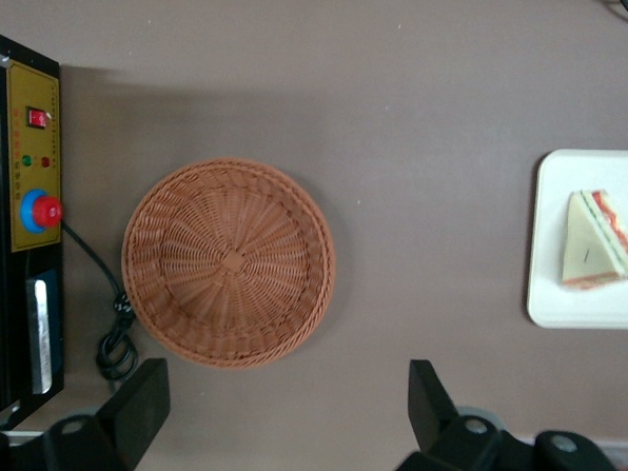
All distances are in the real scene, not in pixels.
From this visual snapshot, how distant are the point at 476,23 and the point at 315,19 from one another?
0.230 m

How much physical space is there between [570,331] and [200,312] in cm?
56.8

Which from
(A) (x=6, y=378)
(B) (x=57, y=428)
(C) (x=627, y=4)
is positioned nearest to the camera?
(B) (x=57, y=428)

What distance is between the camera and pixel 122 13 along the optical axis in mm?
580

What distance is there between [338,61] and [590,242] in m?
0.435

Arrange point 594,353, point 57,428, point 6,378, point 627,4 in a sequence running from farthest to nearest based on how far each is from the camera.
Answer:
1. point 594,353
2. point 627,4
3. point 6,378
4. point 57,428

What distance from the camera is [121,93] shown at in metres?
0.592

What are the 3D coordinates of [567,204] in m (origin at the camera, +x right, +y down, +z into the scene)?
(0.378, -0.046, 0.599)

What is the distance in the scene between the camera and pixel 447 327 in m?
0.625

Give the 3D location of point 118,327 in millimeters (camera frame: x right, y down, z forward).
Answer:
(-292, 137, 614)

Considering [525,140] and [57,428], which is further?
[525,140]

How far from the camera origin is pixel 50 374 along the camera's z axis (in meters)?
0.542

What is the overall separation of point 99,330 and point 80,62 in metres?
0.396

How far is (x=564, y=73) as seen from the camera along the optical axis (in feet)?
1.903

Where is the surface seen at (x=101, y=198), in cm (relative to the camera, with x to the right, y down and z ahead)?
(-31.4, -5.5, 60.9)

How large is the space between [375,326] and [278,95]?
373 mm

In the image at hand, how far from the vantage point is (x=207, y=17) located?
57.9 cm

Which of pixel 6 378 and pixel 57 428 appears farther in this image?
pixel 6 378

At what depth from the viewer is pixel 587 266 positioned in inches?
22.09

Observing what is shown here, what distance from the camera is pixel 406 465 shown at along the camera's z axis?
3.32 inches

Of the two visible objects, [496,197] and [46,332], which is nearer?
[46,332]

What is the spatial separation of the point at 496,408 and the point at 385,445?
0.613 feet

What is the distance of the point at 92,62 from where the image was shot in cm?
58.8
